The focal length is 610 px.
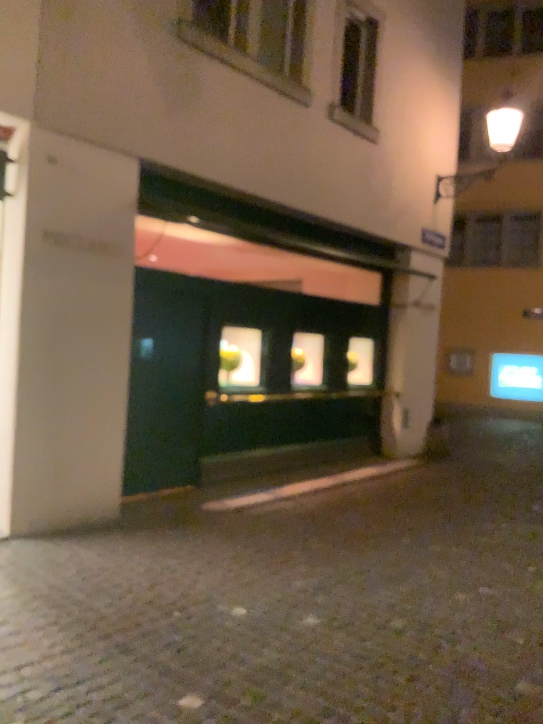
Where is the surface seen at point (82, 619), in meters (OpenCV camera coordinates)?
(-1.05, 1.48, 3.42)

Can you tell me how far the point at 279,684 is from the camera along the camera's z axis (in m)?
2.80

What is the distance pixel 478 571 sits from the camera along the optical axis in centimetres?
434

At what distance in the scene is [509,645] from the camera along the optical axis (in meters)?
3.31

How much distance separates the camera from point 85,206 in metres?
4.91

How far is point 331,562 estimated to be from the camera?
175 inches

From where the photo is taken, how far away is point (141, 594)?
378 centimetres

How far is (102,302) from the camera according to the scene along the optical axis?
5.00m

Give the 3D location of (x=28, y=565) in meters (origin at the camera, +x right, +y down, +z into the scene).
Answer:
(-1.62, 1.41, 4.09)

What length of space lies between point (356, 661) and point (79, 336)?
316 centimetres

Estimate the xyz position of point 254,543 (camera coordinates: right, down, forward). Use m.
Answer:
(-0.12, 1.49, 4.82)

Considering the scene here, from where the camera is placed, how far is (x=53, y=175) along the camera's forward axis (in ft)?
15.9

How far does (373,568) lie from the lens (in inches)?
171

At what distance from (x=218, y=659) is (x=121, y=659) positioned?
1.55ft
